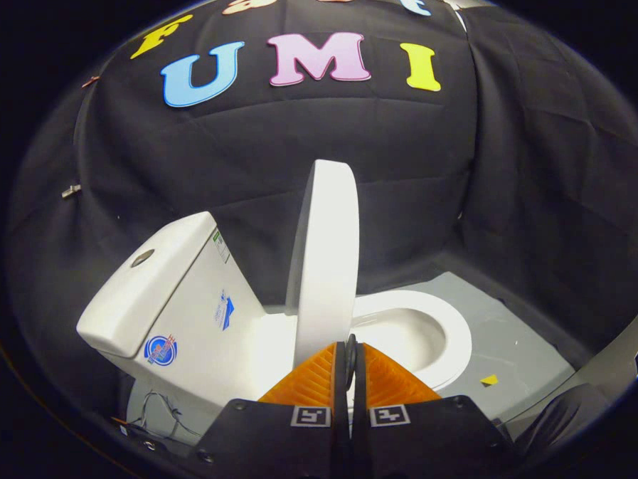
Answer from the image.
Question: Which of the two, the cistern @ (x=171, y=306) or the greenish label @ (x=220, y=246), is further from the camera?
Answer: The greenish label

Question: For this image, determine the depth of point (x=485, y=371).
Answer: 56.0 centimeters

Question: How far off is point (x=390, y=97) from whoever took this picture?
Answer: 67.2 centimeters

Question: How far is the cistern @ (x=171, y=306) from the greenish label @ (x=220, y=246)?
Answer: 21.7 centimeters

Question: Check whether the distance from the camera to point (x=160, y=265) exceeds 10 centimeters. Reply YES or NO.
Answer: YES

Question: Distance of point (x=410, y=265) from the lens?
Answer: 112.2 centimeters

